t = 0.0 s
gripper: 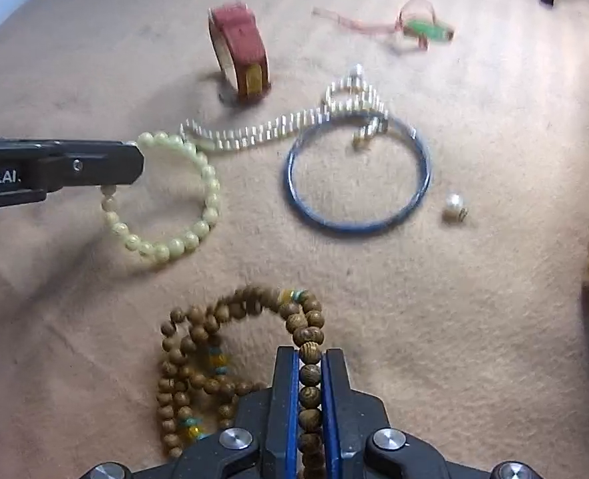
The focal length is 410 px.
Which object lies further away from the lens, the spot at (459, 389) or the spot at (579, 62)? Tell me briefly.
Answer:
Probably the spot at (579, 62).
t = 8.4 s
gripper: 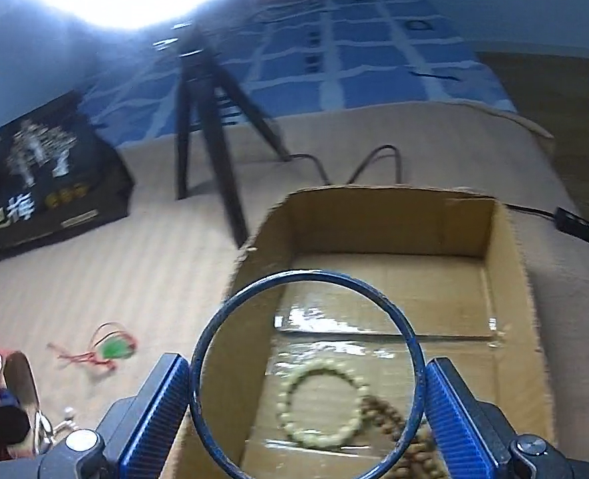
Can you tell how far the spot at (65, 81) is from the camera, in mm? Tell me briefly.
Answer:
About 983 mm.
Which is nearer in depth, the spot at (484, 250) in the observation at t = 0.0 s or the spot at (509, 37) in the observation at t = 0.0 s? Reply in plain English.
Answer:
Should be the spot at (484, 250) in the observation at t = 0.0 s.
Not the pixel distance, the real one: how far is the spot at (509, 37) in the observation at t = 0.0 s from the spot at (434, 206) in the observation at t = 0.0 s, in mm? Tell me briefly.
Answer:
Roughly 162 mm in a straight line.
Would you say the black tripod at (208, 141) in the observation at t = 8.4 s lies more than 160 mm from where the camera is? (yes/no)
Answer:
Yes.
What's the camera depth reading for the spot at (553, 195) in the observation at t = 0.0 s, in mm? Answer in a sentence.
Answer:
The spot at (553, 195) in the observation at t = 0.0 s sits about 174 mm away.
